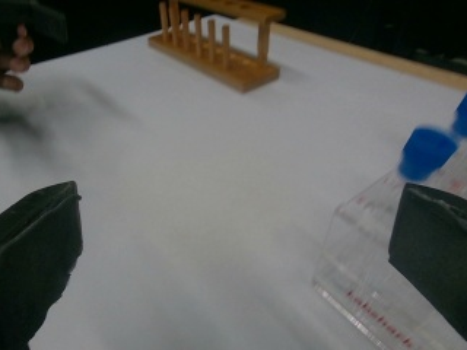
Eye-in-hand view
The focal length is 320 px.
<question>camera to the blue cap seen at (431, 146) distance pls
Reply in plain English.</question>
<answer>The blue cap seen at (431, 146) appears at a camera distance of 4.8 in.</answer>
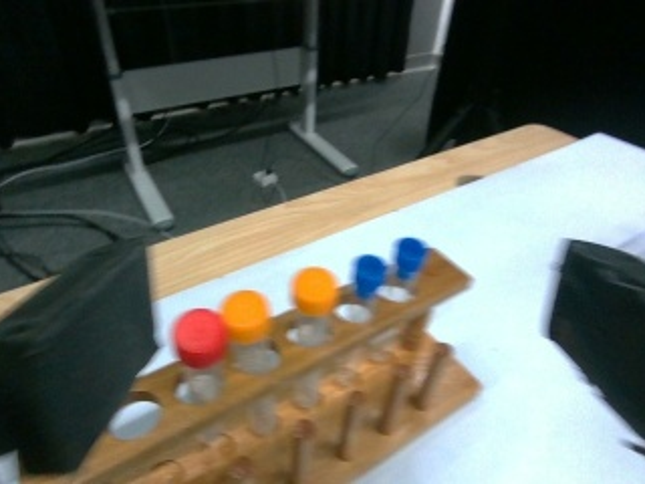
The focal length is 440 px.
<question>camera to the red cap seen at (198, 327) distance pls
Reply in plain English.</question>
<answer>The red cap seen at (198, 327) appears at a camera distance of 6.5 in.</answer>
